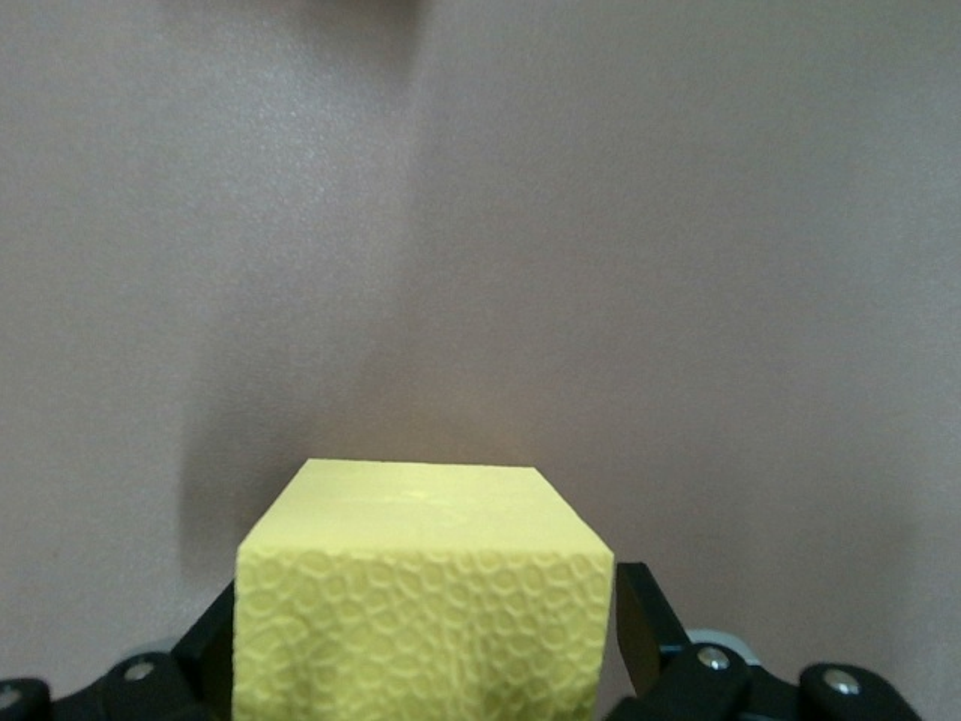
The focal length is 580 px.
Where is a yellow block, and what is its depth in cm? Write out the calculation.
Location: (412, 592)
Edges: (236, 589), (608, 598)
Span in the image = √((608 - 236)² + (598 - 589)²) = 372 px
Physical span ≈ 6.0 cm
Depth = focal length × physical span / span in the image = 580 × 6.0 / 372 = 9.4 cm
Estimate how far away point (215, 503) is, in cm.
14.7
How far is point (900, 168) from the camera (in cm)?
16.8
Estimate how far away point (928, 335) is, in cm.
17.2
